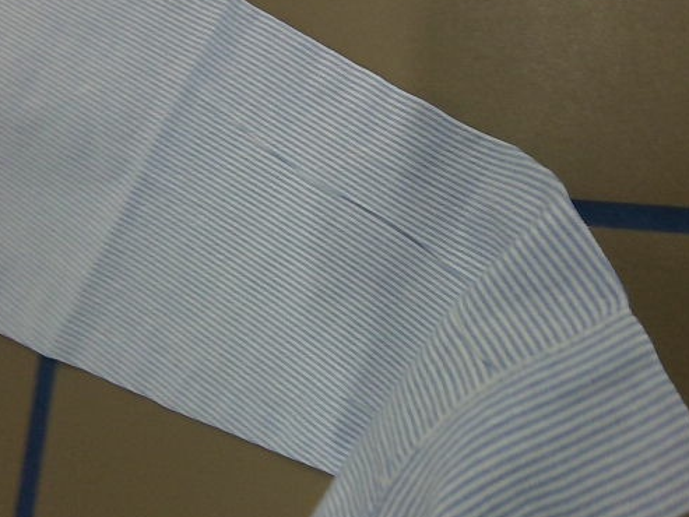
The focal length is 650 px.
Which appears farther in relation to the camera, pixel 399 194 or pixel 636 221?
pixel 399 194

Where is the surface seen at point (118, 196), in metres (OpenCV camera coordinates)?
(-0.102, -0.028, 0.296)

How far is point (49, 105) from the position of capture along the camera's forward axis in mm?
311

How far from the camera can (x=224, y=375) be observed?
0.27 m

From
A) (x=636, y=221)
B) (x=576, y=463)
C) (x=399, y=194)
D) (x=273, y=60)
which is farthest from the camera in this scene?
(x=273, y=60)

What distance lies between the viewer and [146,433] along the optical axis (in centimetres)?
28.0

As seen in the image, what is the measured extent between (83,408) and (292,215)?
0.13 meters

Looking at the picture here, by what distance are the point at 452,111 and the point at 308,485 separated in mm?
161

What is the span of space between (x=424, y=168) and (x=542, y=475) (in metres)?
0.14

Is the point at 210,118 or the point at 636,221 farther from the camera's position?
the point at 210,118

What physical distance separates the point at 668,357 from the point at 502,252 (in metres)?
0.07

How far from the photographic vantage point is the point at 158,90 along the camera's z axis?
29.6 centimetres

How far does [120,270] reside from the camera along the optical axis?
0.956 feet

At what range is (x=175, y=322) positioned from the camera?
282 mm

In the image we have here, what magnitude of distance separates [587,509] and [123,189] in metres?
0.23

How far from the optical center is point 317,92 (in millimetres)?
276

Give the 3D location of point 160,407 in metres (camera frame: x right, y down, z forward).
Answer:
(-0.078, 0.063, 0.280)

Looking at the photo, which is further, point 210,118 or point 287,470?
point 210,118

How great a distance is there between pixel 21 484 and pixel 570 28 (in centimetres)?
30.4

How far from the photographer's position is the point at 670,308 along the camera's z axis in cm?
23.1

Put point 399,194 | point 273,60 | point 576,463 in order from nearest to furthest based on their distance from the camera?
1. point 576,463
2. point 399,194
3. point 273,60

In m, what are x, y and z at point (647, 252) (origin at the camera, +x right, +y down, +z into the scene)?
(0.113, -0.002, 0.236)

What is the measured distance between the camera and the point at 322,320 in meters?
0.27
